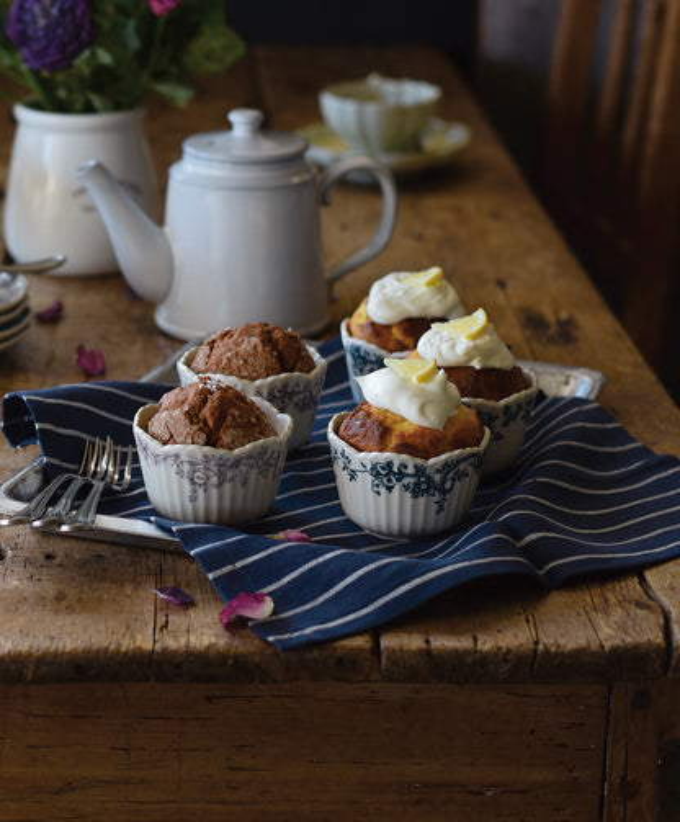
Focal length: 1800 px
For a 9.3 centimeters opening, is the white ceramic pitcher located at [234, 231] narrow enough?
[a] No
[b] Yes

[a] No

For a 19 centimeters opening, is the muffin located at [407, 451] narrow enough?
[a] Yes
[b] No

[a] Yes

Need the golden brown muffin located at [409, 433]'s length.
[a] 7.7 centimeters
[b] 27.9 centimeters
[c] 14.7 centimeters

[a] 7.7 centimeters

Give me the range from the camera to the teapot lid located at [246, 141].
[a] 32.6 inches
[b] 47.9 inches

[b] 47.9 inches

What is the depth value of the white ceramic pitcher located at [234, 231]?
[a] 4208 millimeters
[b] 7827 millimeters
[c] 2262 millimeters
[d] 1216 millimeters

[d] 1216 millimeters

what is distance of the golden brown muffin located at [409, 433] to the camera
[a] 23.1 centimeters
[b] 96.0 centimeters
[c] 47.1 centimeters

[b] 96.0 centimeters

